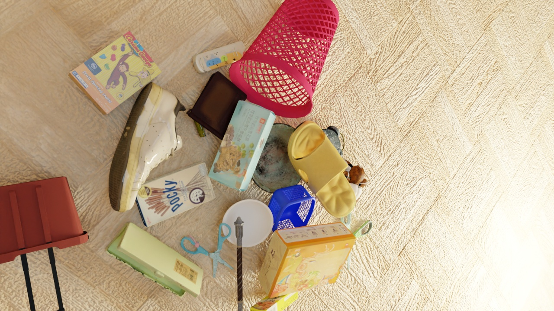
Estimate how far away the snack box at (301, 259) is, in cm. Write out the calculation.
Edges: (261, 265), (354, 243)
Actual size ≈ 21.9 cm
Size in the image = √((354 - 261)² + (265 - 243)²) = 96 px
Focal length ≈ 400 px
Depth = focal length × actual size / size in the image = 400 × 21.9 / 96 = 91.2 cm
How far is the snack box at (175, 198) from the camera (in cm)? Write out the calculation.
Edges: (138, 208), (210, 180)
Actual size ≈ 15.4 cm
Size in the image = √((210 - 138)² + (208 - 180)²) = 77 px
Depth = focal length × actual size / size in the image = 400 × 15.4 / 77 = 80.0 cm
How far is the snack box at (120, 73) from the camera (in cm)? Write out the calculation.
Edges: (86, 94), (145, 50)
Actual size ≈ 13.3 cm
Size in the image = √((145 - 86)² + (94 - 50)²) = 74 px
Depth = focal length × actual size / size in the image = 400 × 13.3 / 74 = 71.9 cm
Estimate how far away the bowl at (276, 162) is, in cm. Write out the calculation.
Edges: (294, 127), (268, 192)
Actual size ≈ 15.7 cm
Size in the image = √((294 - 268)² + (192 - 127)²) = 70 px
Depth = focal length × actual size / size in the image = 400 × 15.7 / 70 = 89.7 cm
